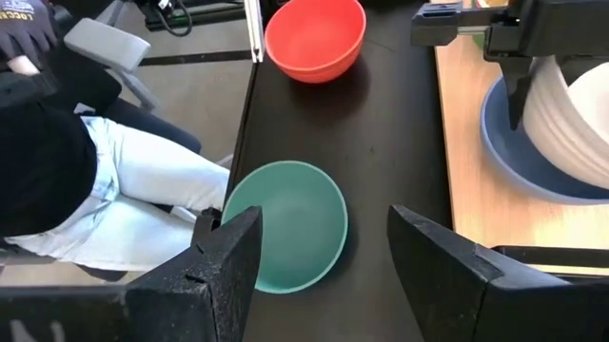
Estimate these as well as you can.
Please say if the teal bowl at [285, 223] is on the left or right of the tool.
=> left
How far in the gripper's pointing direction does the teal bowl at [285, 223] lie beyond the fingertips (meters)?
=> 0.259
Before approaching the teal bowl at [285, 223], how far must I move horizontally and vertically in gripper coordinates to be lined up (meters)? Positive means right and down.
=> (-0.033, 0.149)
